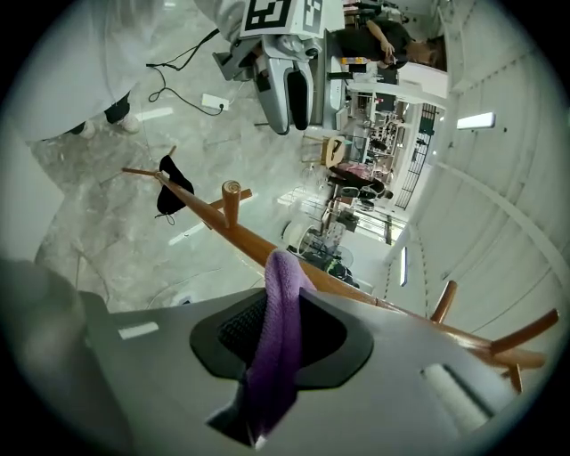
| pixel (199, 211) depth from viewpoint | 24 cm |
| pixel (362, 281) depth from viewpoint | 374 cm |
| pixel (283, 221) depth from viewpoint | 240 cm |
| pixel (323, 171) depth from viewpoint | 300 cm |
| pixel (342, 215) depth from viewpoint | 486 cm |
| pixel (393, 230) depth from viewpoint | 467 cm |
